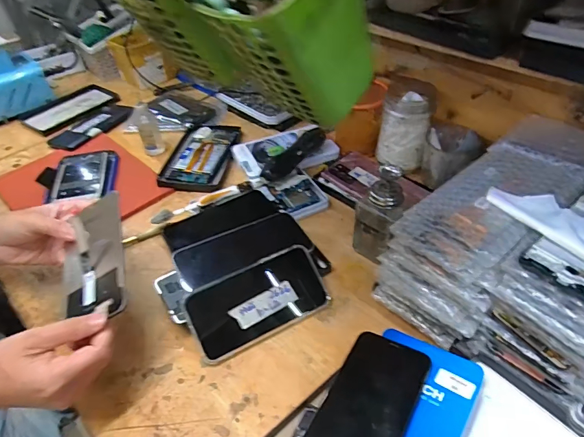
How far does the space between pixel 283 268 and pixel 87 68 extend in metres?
0.78

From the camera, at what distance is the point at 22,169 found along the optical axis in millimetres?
671

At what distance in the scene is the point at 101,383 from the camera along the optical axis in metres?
0.40

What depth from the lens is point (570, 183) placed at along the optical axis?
1.334ft

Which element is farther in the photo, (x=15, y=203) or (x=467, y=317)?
(x=15, y=203)

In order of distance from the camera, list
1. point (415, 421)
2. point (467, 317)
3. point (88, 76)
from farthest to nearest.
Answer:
point (88, 76), point (467, 317), point (415, 421)

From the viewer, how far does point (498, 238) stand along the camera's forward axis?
1.199ft

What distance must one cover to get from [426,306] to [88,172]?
55.0cm

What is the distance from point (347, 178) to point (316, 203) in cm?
6.6

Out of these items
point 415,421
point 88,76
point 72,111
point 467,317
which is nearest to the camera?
point 415,421

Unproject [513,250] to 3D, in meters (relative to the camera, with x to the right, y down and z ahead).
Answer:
(0.192, 0.028, 0.356)

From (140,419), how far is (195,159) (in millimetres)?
390

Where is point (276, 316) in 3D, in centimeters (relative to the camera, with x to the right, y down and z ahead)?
(-1.7, 10.7, 44.7)

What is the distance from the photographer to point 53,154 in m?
0.70

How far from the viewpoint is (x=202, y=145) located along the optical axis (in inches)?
26.69

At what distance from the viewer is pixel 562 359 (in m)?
0.33

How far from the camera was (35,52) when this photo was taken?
0.89 meters

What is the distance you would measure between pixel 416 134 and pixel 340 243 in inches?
7.45

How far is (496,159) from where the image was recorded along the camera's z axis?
445 mm

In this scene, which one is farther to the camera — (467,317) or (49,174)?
(49,174)

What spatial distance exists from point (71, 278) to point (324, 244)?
0.29m

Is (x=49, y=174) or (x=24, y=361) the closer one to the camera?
(x=24, y=361)

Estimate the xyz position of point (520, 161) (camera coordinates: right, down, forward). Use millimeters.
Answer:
(243, -61, 436)
